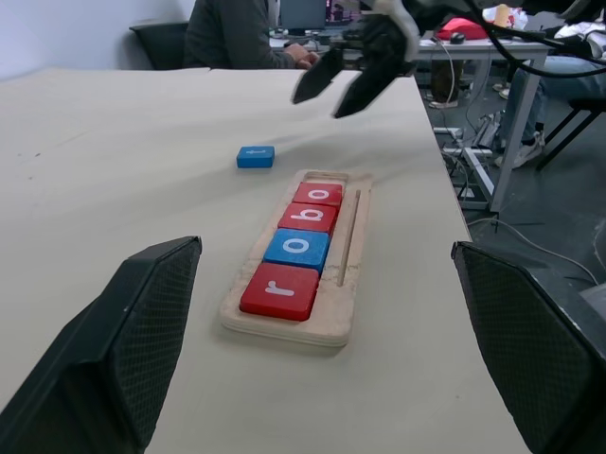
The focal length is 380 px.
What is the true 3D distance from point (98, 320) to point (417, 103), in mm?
~480 millimetres.
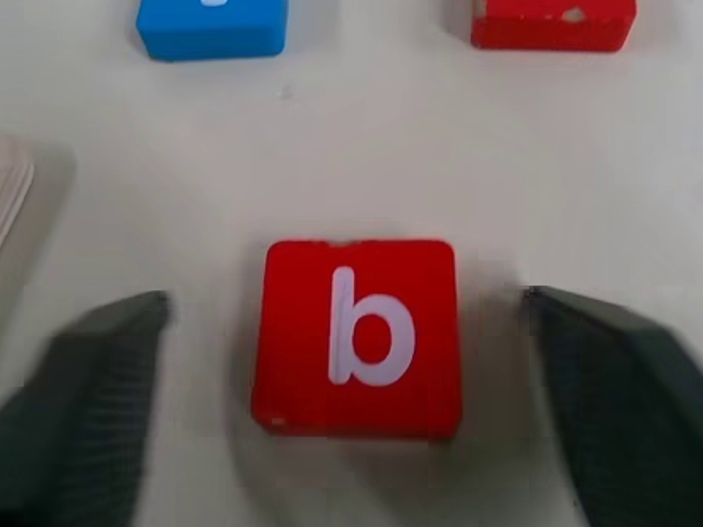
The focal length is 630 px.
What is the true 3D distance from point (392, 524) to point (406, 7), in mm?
~107 millimetres.
